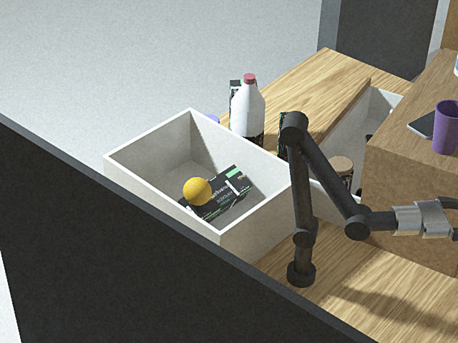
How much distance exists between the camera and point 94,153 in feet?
10.80

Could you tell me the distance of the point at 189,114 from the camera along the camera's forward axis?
2111 mm

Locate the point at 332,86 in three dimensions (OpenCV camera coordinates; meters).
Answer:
(0.329, -0.272, 2.518)

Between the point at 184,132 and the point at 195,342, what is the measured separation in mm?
782

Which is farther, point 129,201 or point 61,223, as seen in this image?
point 61,223

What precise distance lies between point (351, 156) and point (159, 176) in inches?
21.21

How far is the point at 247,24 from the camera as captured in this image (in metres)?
4.18

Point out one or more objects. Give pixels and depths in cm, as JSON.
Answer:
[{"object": "box", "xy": [222, 194], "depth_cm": 197.9}]

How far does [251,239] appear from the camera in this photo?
1.84 m

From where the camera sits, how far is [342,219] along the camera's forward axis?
197.9cm

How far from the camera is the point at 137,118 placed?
349.3 cm

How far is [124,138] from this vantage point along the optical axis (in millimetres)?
3377

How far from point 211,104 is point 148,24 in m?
0.81

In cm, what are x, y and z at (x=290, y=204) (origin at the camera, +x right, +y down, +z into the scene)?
(15.0, 8.0, 191.3)

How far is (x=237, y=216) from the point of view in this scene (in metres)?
2.02

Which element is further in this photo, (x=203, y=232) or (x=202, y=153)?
(x=202, y=153)

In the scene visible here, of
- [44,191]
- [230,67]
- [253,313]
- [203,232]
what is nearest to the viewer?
[253,313]

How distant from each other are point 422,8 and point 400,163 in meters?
1.93
